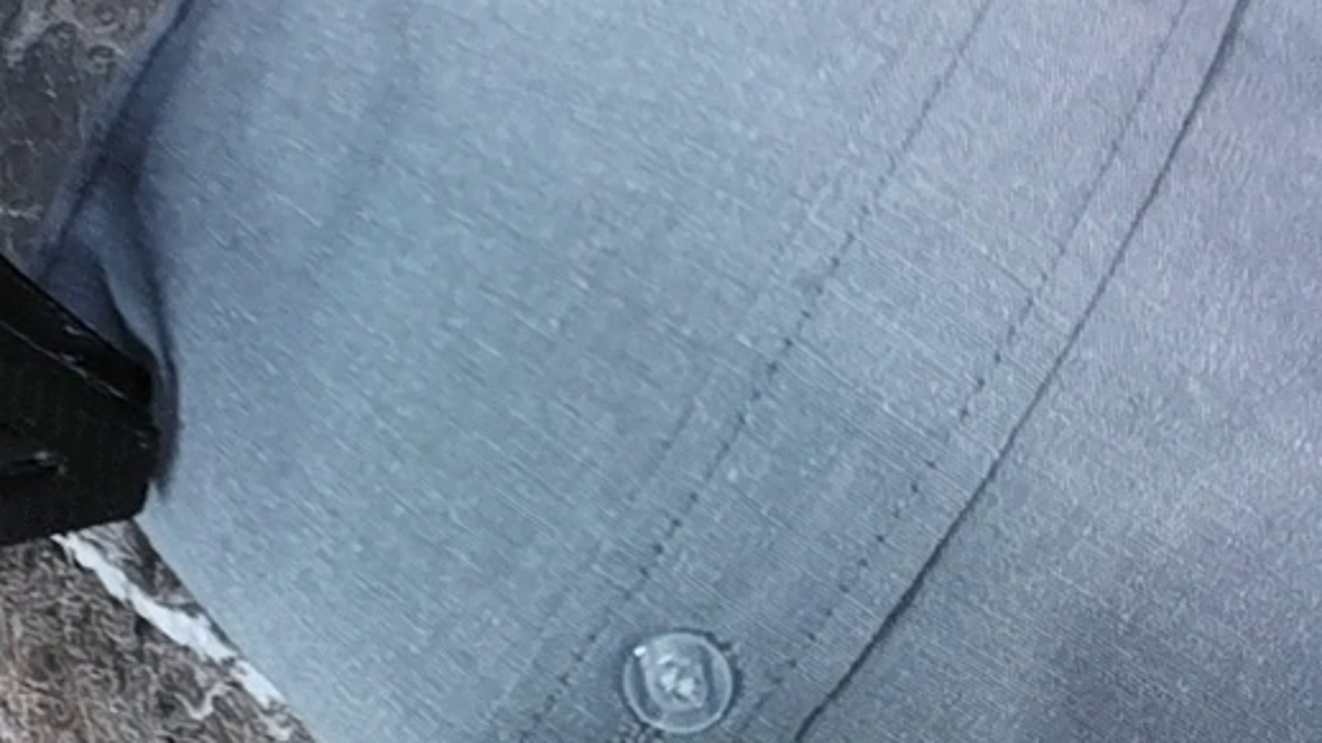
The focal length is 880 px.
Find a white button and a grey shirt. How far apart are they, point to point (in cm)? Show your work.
White button: pixel (680, 672), depth ≈ 9.5 cm
Grey shirt: pixel (746, 279), depth ≈ 9.5 cm
Difference across the image ≈ 4.5 cm
Depth difference = 9.5 - 9.5 = 0.0 cm
Total distance = sqrt(difference across the image^2 + depth difference^2) = sqrt(4.5^2 + 0.0^2) = 4.5 cm
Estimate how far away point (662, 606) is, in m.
0.10
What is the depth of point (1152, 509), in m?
0.08
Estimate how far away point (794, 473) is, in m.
0.09
